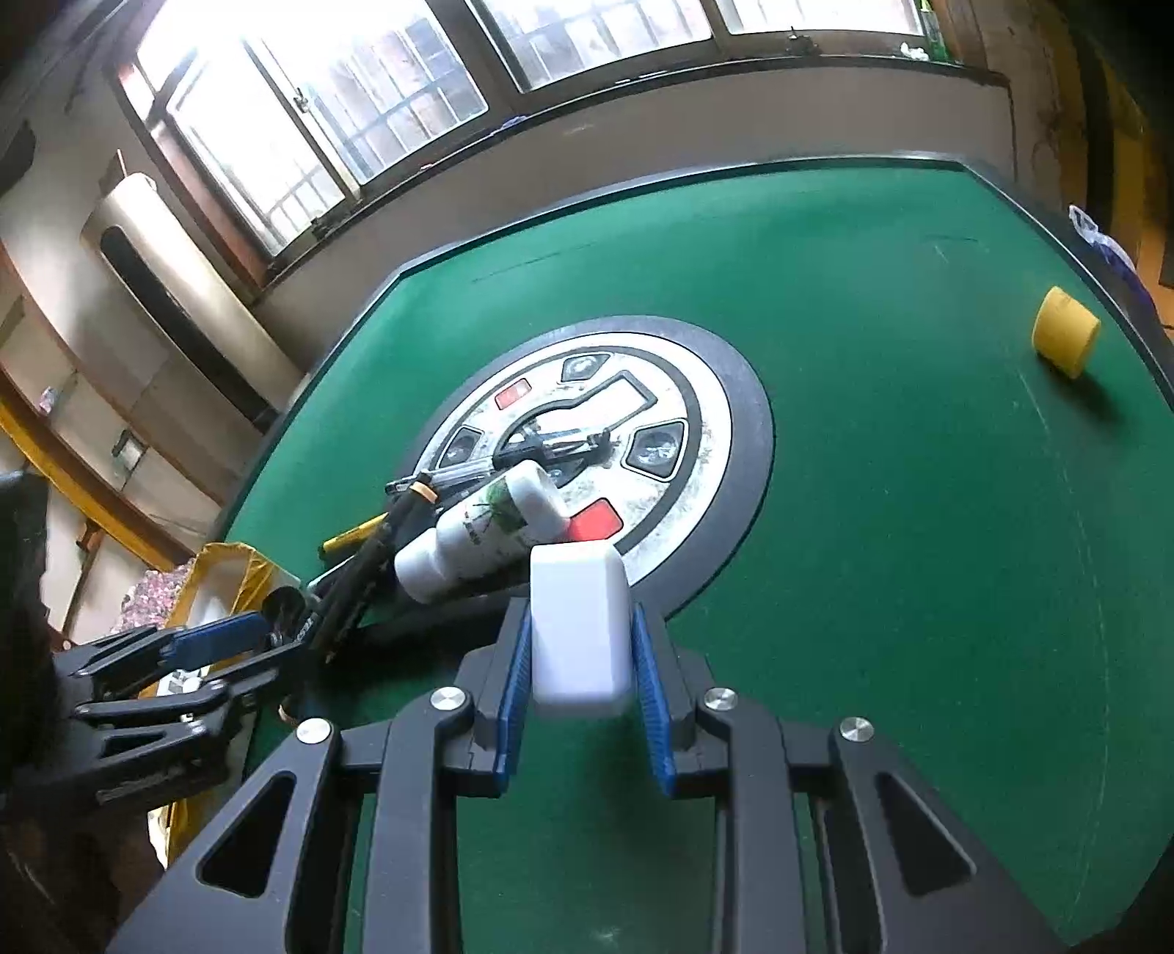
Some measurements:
### Is the bottle nearer to the camera than the white charger block, or the other way round? Return JSON.
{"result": "white charger block"}

### How wide must the gripper open to fit around the white charger block in centimeters? Return JSON.
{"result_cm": 2.5}

### Find the depth of the pens. Use centimeters. Return JSON.
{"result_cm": 19.7}

### From the white charger block near (580, 624), how far is the bottle near (478, 533) in centimeters? Return JSON.
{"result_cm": 7.9}

